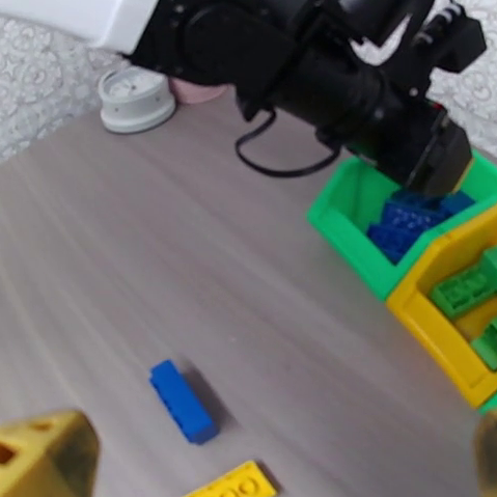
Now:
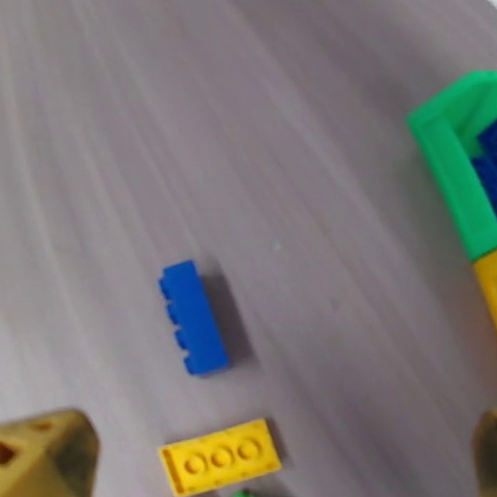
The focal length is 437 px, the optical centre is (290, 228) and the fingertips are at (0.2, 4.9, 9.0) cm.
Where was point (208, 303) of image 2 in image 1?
[190, 389]
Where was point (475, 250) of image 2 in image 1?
[382, 292]
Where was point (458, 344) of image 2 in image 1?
[397, 369]
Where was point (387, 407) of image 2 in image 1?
[352, 431]
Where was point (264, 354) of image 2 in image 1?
[242, 417]
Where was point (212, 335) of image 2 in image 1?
[199, 411]
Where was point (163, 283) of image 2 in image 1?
[153, 380]
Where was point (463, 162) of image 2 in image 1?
[355, 233]
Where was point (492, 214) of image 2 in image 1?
[387, 261]
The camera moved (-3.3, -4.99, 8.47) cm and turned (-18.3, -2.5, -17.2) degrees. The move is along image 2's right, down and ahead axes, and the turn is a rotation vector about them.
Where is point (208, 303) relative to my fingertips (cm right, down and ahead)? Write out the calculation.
In image 1: (190, 389)
Lens distortion: too large to triangulate
Depth ≈ 26.5 cm
Right of the camera = (x - centre x) * depth / focal length = (208 - 290) * 26.5 / 437 = -5.0 cm
Down from the camera = (y - centre y) * depth / focal length = (303 - 228) * 26.5 / 437 = 4.5 cm
Offset = (right, down, depth) - fingertips = (-5.0, 4.5, 26.5) - (0.2, 4.9, 9.0) = (-5.2, -0.4, 17.5) cm
Between the fingers? no
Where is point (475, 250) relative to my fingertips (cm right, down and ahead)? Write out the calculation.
In image 1: (382, 292)
Lens distortion: too large to triangulate
Depth ≈ 27.0 cm
Right of the camera ≈ 12.4 cm
Down from the camera ≈ 1.4 cm
Offset = (right, down, depth) - fingertips = (12.4, 1.4, 27.0) - (0.2, 4.9, 9.0) = (12.2, -3.5, 18.0) cm
Between the fingers? no
